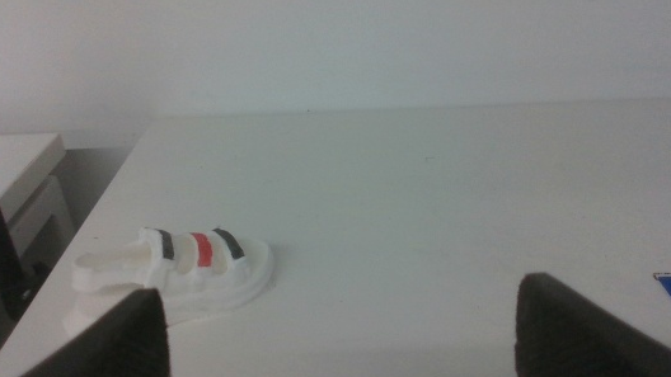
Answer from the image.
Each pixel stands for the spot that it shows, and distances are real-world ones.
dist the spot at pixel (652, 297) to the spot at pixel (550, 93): 13.4 in
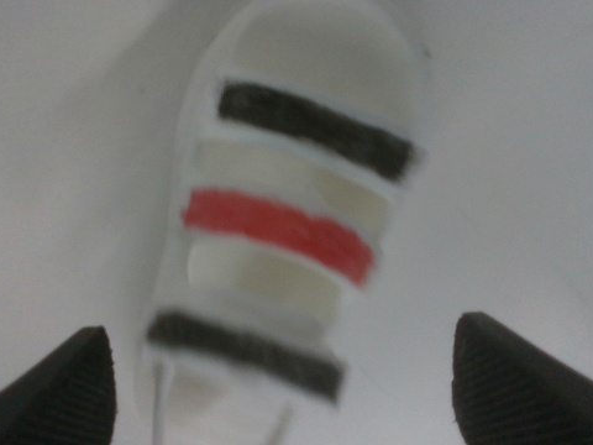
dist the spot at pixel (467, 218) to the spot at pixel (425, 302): 1.0 in
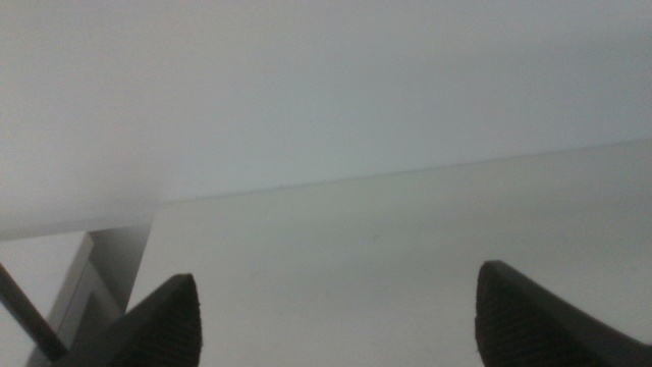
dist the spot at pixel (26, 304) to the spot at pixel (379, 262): 14.0 in
